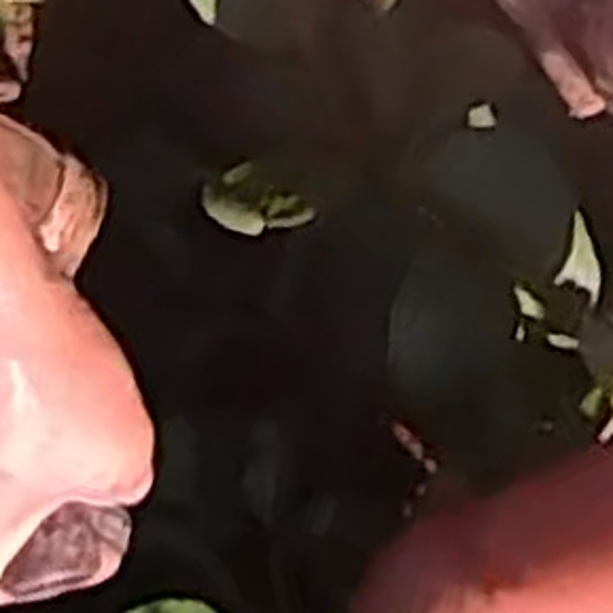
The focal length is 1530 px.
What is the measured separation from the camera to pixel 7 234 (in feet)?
1.075

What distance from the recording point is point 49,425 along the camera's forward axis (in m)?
0.342

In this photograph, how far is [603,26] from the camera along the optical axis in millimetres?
427

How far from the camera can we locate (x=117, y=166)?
22.76 inches

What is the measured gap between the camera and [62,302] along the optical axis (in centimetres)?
33.8

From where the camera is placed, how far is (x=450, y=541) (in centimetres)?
40.5
